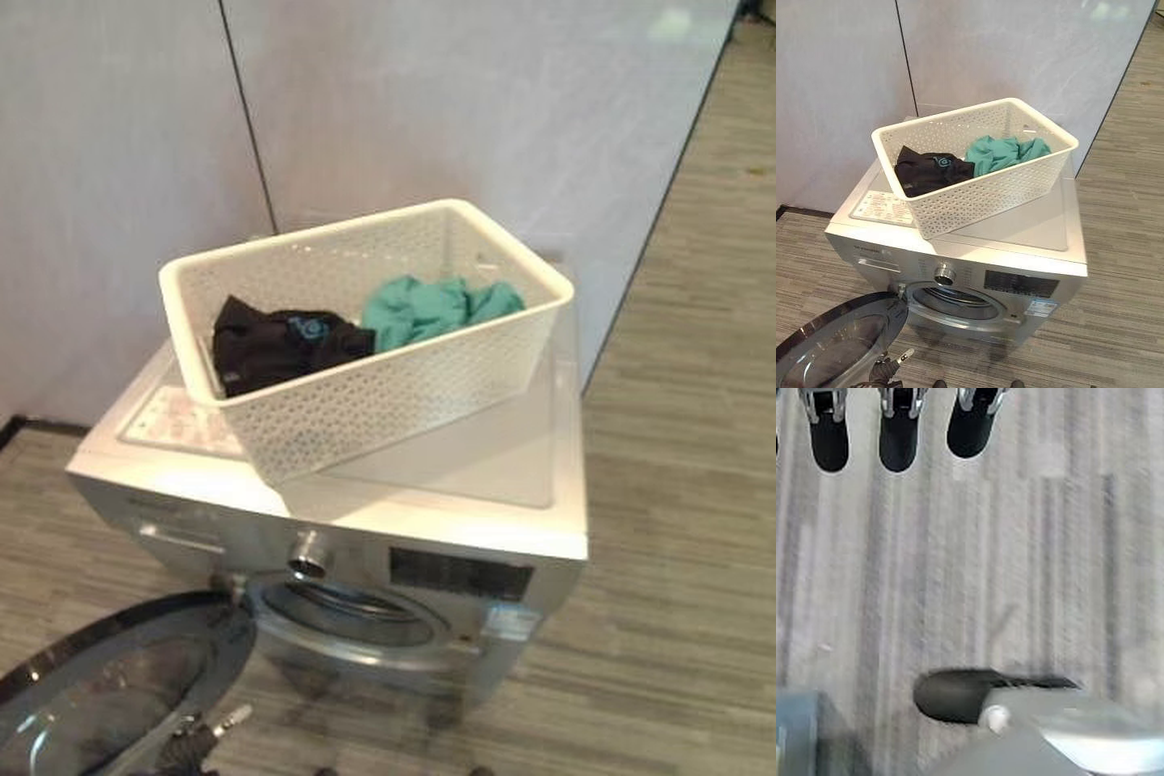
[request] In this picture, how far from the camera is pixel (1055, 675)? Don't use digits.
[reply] Six hundred twenty-eight millimetres.
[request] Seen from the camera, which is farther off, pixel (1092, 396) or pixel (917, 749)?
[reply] Pixel (1092, 396).
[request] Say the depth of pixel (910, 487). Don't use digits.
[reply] Six hundred sixty-nine millimetres.
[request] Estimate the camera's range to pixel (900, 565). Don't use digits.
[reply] Six hundred forty-seven millimetres.
